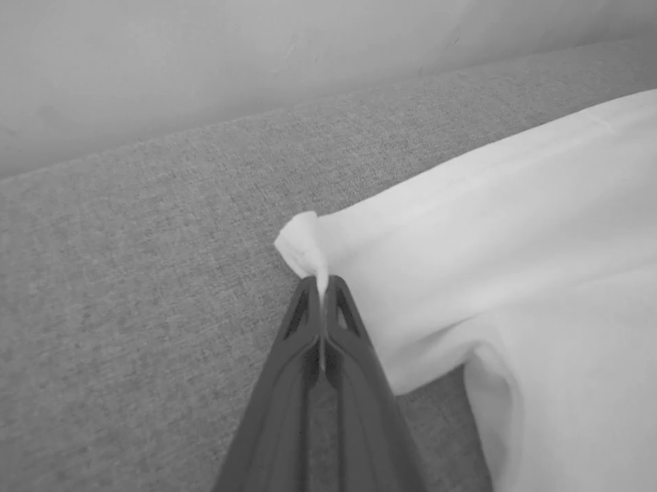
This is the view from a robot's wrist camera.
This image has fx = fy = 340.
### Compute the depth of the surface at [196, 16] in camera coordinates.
~6.8 inches

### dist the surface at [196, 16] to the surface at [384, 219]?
~5.9 inches

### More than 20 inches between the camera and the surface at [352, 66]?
no

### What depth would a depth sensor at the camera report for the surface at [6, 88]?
~6.7 inches

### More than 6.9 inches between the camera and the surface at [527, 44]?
yes

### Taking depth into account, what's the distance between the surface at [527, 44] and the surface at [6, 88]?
~14.8 inches

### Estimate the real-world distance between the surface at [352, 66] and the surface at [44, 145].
~8.3 inches

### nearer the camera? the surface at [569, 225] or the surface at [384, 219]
the surface at [384, 219]

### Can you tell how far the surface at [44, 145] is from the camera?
~8.2 inches

